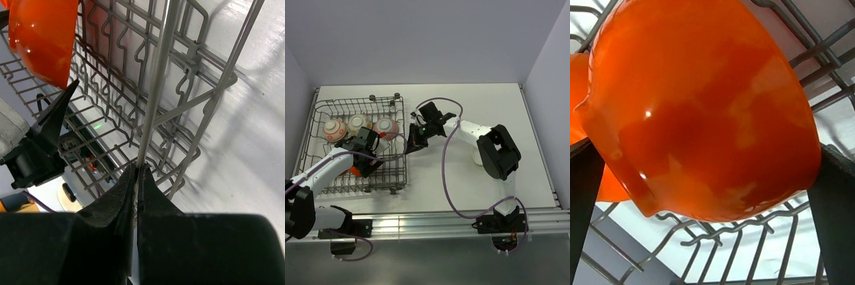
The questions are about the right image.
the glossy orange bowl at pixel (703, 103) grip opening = 7 cm
